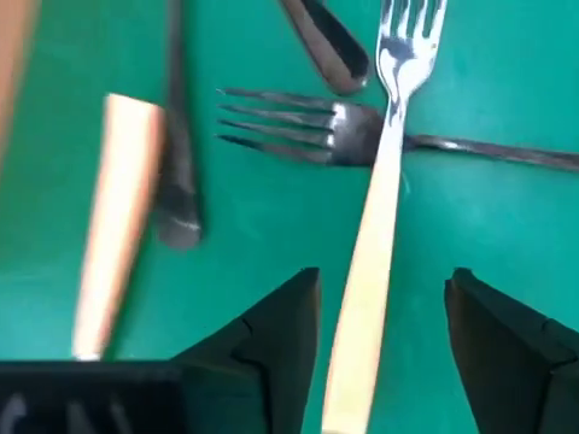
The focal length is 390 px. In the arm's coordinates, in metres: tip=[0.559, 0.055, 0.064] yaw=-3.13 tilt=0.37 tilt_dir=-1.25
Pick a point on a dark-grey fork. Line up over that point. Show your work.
Dark-grey fork: pixel (462, 144)
Spot straight below the gripper: (384, 267)
Offset right in the picture ≈ 0.031 m
Offset up in the picture ≈ 0.048 m
Picture right, in the arm's axes = (cos(yaw), sin(yaw)) = (cos(-3.13), sin(-3.13)) = (-1.000, -0.012)
Picture up, in the arm's axes = (-sin(yaw), cos(yaw)) = (0.012, -1.000)
Move = offset right × picture right + offset up × picture up = 0.031 × (-1.000, -0.012) + 0.048 × (0.012, -1.000) = (-0.030, -0.048) m
Target = tip + move = (0.559, 0.055) + (-0.030, -0.048) = (0.529, 0.007) m
Length of the move = √((-0.030)² + (-0.048)²) = 0.057 m
Lined up already (within 0.02 m)? 0.057 ≥ 0.02, so no
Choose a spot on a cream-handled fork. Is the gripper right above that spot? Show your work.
Cream-handled fork: pixel (370, 206)
Spot straight below the gripper: (384, 267)
Offset right in the picture ≈ -0.006 m
Offset up in the picture ≈ 0.023 m
Picture right, in the arm's axes = (cos(yaw), sin(yaw)) = (cos(-3.13), sin(-3.13)) = (-1.000, -0.012)
Picture up, in the arm's axes = (-sin(yaw), cos(yaw)) = (0.012, -1.000)
Move = offset right × picture right + offset up × picture up = -0.006 × (-1.000, -0.012) + 0.023 × (0.012, -1.000) = (0.006, -0.023) m
Target = tip + move = (0.559, 0.055) + (0.006, -0.023) = (0.565, 0.032) m
Length of the move = √(0.006² + (-0.023)²) = 0.024 m
Lined up (within 0.02 m)? 0.024 ≥ 0.02, so no
